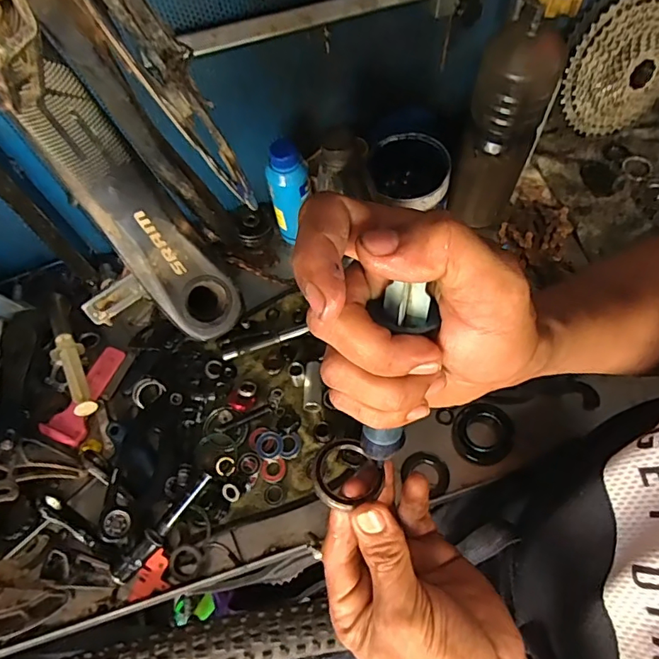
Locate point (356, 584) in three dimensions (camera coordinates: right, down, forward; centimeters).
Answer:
(1.5, 14.2, 27.6)

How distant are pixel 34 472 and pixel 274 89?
47.5cm

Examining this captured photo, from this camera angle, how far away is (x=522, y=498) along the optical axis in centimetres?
44.4

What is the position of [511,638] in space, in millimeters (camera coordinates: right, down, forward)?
(99, 169, 270)

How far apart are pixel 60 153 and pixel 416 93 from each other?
1.461 ft

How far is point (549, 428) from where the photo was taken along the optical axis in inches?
19.99

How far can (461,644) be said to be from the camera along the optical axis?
0.25 metres

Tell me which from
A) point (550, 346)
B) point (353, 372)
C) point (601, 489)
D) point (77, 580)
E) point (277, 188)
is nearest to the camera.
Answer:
point (353, 372)

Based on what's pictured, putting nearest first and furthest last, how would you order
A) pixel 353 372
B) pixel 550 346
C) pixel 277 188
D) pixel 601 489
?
pixel 353 372, pixel 550 346, pixel 601 489, pixel 277 188

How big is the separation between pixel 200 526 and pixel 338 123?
1.557 ft

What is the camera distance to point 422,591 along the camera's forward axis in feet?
0.84

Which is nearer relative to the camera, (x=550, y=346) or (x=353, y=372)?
(x=353, y=372)

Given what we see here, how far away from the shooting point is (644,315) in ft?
0.97

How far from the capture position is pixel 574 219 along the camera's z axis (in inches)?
24.96

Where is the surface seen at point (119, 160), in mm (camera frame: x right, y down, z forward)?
(-113, -91, 266)

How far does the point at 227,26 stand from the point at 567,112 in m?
0.45

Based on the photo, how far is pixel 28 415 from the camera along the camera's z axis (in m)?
0.58

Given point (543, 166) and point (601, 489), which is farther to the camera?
point (543, 166)

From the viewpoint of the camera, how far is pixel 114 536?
46.5 cm

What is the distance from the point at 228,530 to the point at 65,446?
8.17 inches

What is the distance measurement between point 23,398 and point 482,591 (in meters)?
0.55

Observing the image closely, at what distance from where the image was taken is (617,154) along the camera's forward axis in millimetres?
679

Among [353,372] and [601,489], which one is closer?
[353,372]
